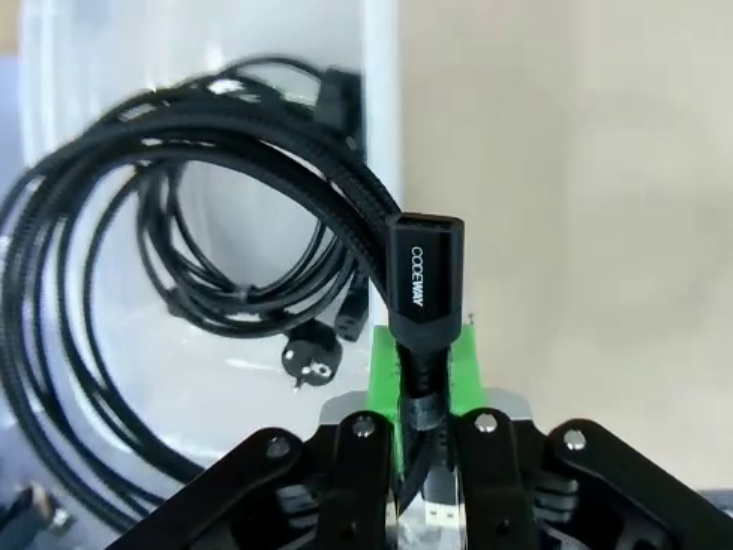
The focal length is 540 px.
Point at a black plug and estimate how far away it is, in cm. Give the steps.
Position in the image: (314, 349)
Edges: (299, 327), (325, 384)
Span in pixels = sqrt((325 - 299)**2 + (384 - 327)**2) = 63 px
Real span ~ 4.0 cm
Depth = focal length * real span / span in pixels = 540 * 4.0 / 63 = 34.3 cm
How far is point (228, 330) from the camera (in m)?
0.34
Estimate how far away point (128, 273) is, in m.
0.34
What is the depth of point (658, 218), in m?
0.32
